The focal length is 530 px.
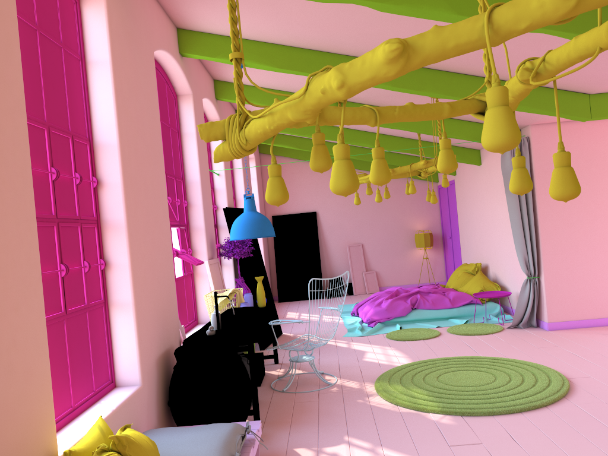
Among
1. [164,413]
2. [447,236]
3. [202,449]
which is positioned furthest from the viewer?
[447,236]

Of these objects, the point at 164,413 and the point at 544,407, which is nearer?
the point at 164,413

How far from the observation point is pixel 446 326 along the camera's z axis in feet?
27.6

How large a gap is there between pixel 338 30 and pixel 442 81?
1.38 meters

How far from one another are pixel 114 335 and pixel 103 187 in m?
1.08

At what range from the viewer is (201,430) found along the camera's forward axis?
135 inches

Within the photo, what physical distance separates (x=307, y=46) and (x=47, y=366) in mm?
4392

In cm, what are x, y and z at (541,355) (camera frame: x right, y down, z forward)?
(280, 144, 622)

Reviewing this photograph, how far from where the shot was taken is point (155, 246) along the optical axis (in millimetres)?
4446

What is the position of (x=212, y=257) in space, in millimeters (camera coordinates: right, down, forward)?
(-1162, 305, 6713)

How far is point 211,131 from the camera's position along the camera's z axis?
2.37m

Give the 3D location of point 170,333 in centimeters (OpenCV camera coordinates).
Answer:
(-118, 88, 464)

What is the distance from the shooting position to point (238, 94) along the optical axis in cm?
232

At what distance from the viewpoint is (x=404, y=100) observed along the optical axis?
288 inches

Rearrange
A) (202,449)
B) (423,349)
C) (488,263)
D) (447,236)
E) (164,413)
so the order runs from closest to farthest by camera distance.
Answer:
(202,449) < (164,413) < (423,349) < (488,263) < (447,236)

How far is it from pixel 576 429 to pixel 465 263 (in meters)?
6.84

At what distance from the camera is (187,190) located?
6.45 meters

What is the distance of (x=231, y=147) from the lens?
7.65ft

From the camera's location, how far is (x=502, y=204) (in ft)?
29.1

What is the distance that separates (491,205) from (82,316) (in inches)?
304

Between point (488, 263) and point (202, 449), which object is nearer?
point (202, 449)

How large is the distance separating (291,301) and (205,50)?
822 centimetres

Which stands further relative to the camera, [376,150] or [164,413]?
[164,413]
